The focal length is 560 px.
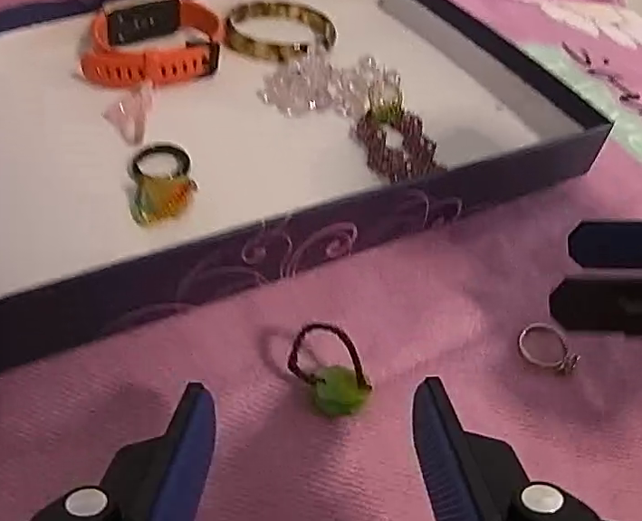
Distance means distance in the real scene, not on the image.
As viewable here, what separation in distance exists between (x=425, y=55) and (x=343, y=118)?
9.5 centimetres

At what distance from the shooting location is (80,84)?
23.2 centimetres

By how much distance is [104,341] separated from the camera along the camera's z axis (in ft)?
0.504

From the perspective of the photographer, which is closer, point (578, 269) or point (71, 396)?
point (71, 396)

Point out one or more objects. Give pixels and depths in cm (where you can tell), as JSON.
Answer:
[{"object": "tortoiseshell bangle", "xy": [281, 32]}, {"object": "purple bead bracelet", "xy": [397, 145]}, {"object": "green-stone ring", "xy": [330, 374]}, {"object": "orange charm", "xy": [159, 185], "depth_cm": 18.4}, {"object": "silver ring", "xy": [546, 347]}, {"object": "orange watch", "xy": [148, 42]}]

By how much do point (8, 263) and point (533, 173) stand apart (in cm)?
20.2

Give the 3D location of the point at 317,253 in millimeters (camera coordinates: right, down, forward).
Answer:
(-1, -2, 179)

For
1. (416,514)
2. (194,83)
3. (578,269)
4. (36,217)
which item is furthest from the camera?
(194,83)

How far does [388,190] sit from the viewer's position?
171mm

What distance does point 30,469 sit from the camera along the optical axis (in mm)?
124

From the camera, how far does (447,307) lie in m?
0.183

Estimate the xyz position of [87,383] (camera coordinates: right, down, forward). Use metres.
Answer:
(-0.065, 0.035, 0.144)

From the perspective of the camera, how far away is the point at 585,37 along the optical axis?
1.265 feet

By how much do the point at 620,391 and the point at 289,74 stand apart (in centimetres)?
20.1

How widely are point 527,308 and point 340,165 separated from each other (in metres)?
0.092

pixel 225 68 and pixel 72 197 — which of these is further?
pixel 225 68

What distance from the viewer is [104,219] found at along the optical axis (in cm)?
18.3

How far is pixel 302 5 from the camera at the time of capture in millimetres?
301
